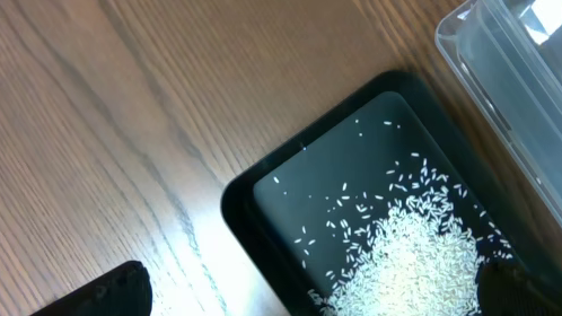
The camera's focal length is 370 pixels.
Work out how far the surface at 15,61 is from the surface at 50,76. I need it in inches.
About 1.5 in apart.
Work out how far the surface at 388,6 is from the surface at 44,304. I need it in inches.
About 16.5 in apart.
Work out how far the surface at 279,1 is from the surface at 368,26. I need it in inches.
About 3.3 in apart.
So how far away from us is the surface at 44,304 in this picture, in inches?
Its depth is about 14.3 in.
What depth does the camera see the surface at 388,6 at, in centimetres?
The camera is 31.4 cm from the surface at 388,6.
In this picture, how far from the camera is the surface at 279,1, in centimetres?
Roughly 32.8 cm from the viewpoint.
